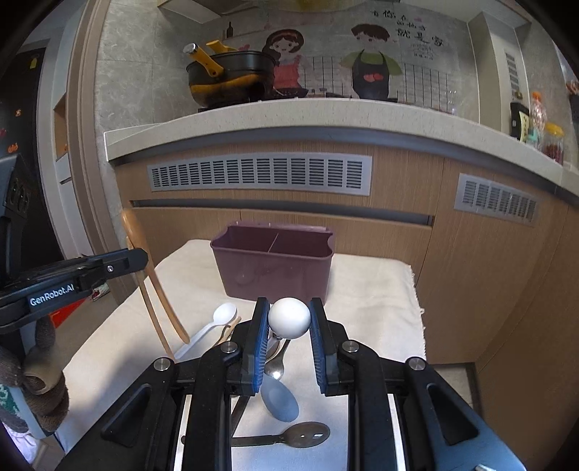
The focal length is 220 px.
what depth is the purple two-compartment holder at column 275, row 268 at
Answer in inches. Number only.
12.8
depth from camera for the dark slotted spoon at column 304, row 433
Answer in inches. Number only.
7.0
How far back from the lens is the metal spoon at column 275, row 368? Answer in inches. Number only.
10.2
quick check: the white spoon at column 217, row 321 or the blue spoon at column 280, row 399 closer to cam?
blue spoon
Please report the distance between the lens and the countertop at column 290, row 116. Answer in inches. Number only.
14.4
What's the range from the camera to the black pot at column 232, row 77? Answer in inches. Number only.
20.1
How far does pixel column 172, row 276 lie from the point of view of this shot? Answer in inches. Number only.
17.3
